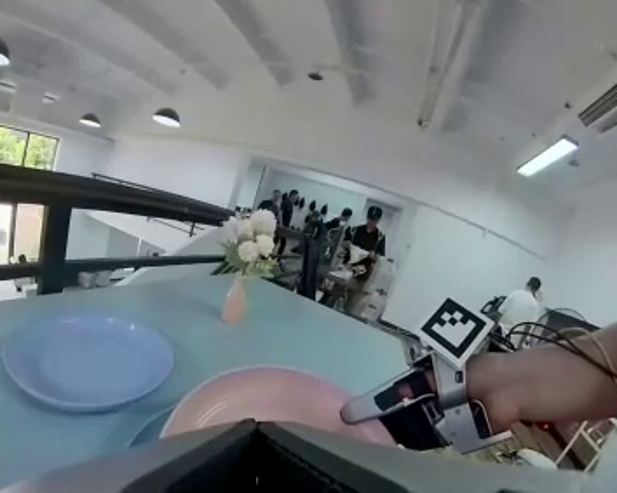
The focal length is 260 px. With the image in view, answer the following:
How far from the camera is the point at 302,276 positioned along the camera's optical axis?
1804 mm

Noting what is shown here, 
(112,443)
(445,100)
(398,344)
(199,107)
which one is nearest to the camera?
(112,443)

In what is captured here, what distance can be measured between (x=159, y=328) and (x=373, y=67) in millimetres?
4369

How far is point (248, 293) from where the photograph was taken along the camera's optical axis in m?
0.943

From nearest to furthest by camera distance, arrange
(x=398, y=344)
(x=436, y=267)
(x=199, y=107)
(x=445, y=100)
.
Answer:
(x=398, y=344) → (x=445, y=100) → (x=436, y=267) → (x=199, y=107)

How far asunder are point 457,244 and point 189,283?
449.9 centimetres

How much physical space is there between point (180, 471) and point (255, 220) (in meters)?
0.537

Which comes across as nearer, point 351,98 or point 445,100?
point 445,100

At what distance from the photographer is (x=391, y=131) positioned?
4.465 meters

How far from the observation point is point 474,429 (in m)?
0.212

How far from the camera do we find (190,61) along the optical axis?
4044 mm

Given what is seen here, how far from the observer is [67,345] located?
10.97 inches

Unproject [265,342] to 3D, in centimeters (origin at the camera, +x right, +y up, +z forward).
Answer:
(-9.9, -23.3, 60.4)

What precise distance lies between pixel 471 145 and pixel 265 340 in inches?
195.11

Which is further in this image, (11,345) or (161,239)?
(161,239)

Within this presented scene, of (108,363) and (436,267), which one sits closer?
(108,363)

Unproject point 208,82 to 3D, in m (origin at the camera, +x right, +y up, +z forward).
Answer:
(-1.837, 3.377, 4.726)

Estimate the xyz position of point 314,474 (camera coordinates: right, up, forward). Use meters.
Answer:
(0.005, -0.064, 0.059)

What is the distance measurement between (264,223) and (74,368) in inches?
17.74

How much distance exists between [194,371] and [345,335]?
24.11 inches

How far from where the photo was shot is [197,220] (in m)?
0.956

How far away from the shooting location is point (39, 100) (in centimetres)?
342.2

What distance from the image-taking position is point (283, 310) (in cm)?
90.1
